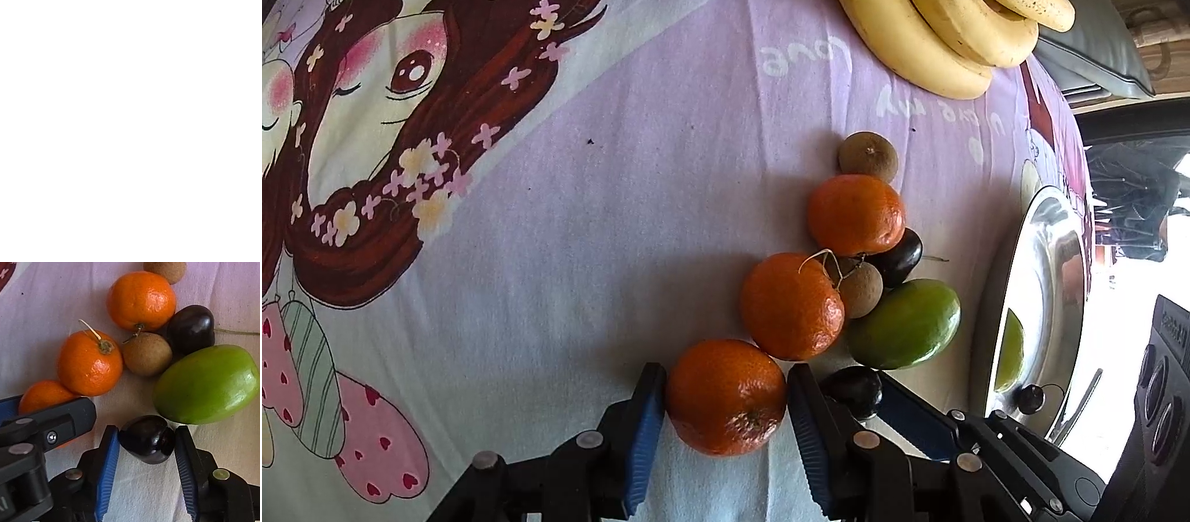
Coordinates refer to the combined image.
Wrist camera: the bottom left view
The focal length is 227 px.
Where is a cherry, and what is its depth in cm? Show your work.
Pixel: (147, 438)
Opposite edges: (133, 456), (165, 420)
Span in pixels = sqrt((165 - 133)^2 + (456 - 420)^2) = 48 px
True span: about 2.4 cm
Depth = focal length * true span / span in pixels = 227 * 2.4 / 48 = 11.3 cm
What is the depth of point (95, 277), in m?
0.139
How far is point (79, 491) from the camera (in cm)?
6.9
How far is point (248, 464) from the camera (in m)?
0.114
